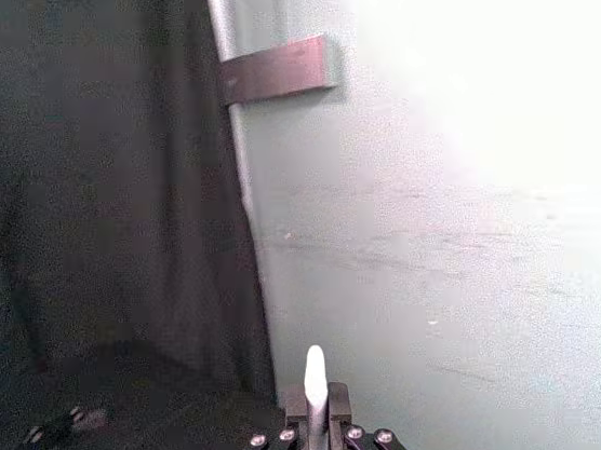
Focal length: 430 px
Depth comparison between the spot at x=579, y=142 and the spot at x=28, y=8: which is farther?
The farther one is the spot at x=28, y=8.
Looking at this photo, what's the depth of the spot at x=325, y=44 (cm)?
Its depth is about 75.5 centimeters.
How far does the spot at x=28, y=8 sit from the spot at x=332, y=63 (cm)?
Roughly 53.7 centimeters.
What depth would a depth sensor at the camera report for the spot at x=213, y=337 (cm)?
102.2 centimeters or so.
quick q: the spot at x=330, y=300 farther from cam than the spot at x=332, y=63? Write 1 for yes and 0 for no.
1
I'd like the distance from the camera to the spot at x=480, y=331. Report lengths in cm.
Roughly 74.2 centimeters from the viewpoint.
